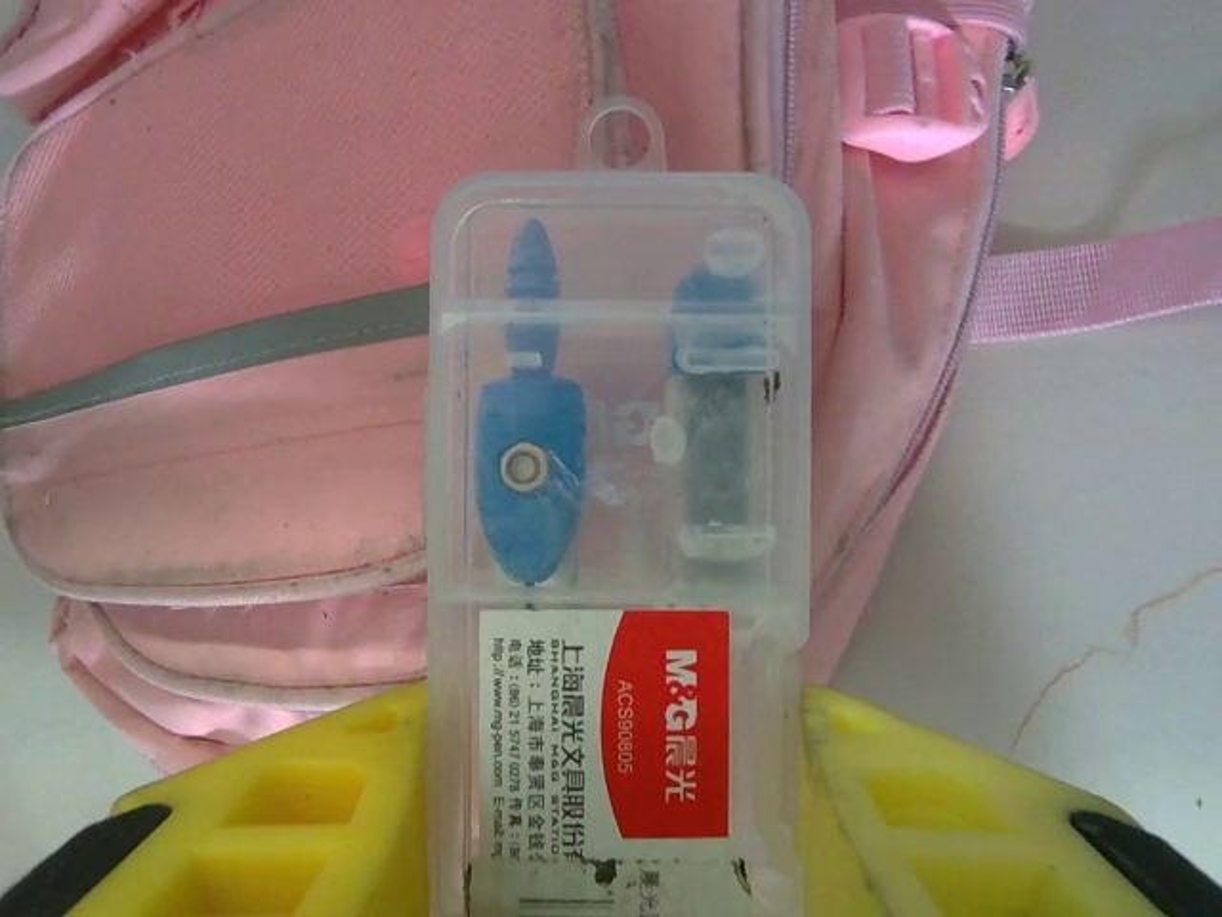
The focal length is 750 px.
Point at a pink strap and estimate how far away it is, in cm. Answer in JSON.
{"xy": [1089, 287], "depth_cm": 21.0}
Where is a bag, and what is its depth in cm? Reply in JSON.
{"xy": [230, 249], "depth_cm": 18.8}
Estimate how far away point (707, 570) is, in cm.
9.1
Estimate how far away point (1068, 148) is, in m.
0.217
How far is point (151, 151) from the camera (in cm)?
20.6
